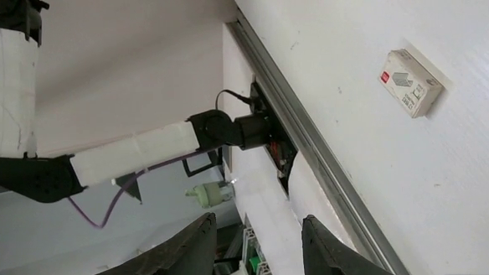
- 0.4 m forward along the gripper axis — would that still leave it short of the labelled eraser located at <410, 82>?
- no
- How far to the side of the end effector does the labelled eraser located at <410, 82> lie?
- right: 0.119 m
